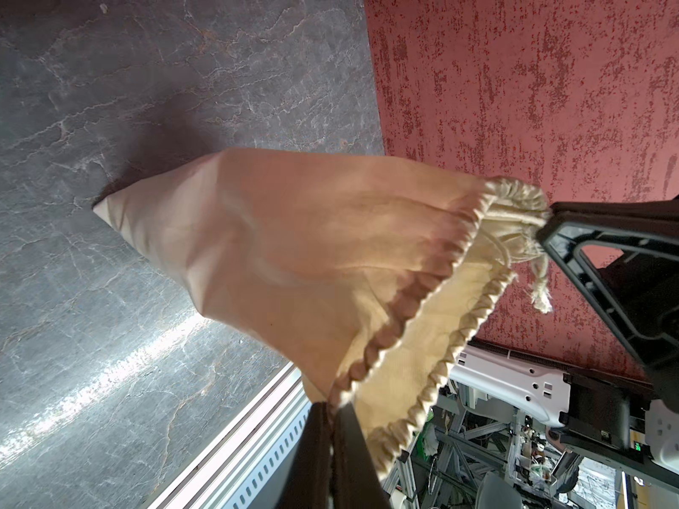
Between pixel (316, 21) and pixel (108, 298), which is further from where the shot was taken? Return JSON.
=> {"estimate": "pixel (316, 21)"}
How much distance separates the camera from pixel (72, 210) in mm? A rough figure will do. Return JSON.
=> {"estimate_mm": 238}
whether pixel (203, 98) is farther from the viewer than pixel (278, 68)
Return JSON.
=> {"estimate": false}
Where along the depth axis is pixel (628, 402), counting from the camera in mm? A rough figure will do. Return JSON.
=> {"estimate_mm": 341}
